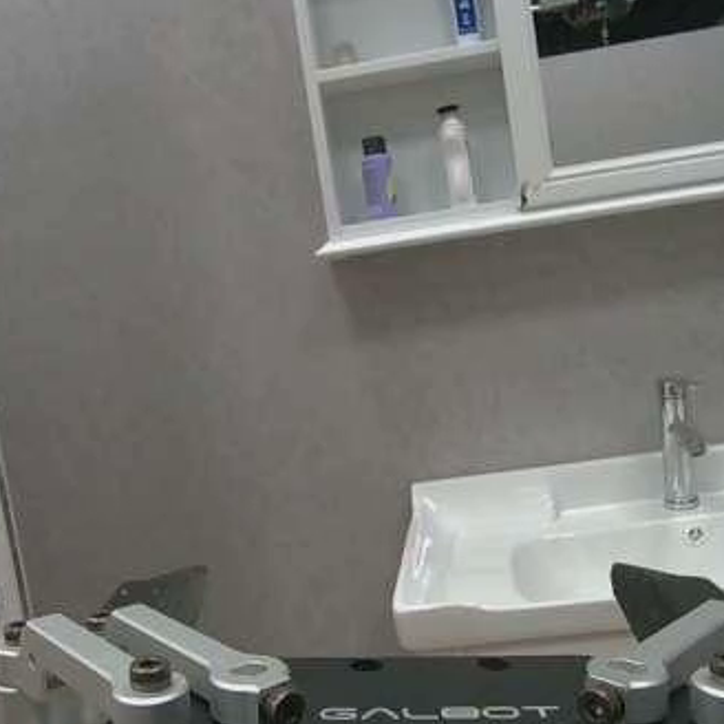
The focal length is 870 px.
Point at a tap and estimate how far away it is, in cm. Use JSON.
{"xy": [683, 442], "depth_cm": 119.2}
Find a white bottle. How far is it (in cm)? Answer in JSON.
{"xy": [453, 133], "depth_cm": 122.2}
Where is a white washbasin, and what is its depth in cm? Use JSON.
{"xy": [510, 552], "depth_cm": 117.6}
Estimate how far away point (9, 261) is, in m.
1.40
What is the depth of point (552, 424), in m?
1.34
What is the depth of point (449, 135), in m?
1.22
